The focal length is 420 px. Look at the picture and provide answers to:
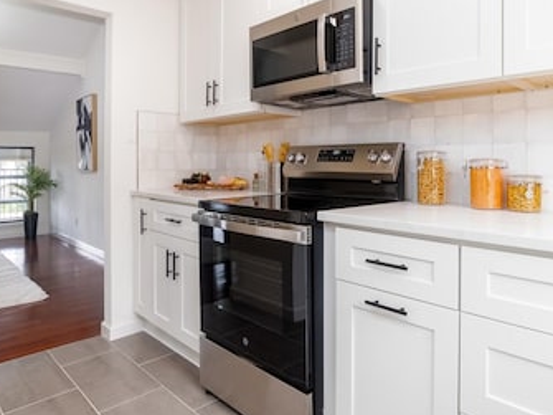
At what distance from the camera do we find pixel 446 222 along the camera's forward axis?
124cm

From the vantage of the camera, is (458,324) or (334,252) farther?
(334,252)

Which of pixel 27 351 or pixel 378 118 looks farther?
pixel 27 351

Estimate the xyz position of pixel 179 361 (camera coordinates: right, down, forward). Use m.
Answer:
(-0.52, 0.83, 2.51)

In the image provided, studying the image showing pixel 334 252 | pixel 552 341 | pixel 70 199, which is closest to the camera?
pixel 552 341

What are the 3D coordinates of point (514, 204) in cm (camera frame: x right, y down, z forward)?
(88, -2, 148)

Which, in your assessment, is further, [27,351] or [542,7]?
[27,351]

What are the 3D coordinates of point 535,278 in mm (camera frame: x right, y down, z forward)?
(653, 175, 1013)

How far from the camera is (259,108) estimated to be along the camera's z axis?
2.28 metres

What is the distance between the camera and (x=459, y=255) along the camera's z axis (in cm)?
116

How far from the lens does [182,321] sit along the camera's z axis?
7.88 ft

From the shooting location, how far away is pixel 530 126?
149 centimetres

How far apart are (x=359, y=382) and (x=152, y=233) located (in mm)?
1605

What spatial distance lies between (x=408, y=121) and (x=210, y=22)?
1.43 meters

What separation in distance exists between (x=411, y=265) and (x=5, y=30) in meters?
4.98

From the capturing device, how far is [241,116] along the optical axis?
8.45 ft

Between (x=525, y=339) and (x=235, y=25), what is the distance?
207 cm

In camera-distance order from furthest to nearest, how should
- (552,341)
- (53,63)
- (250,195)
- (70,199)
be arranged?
(70,199) > (53,63) > (250,195) > (552,341)

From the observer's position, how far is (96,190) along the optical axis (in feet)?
17.2

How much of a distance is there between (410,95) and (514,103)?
40 centimetres

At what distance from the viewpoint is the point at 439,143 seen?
1.77 m

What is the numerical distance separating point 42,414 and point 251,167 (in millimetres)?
1664

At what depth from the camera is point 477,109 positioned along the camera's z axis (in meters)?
1.63
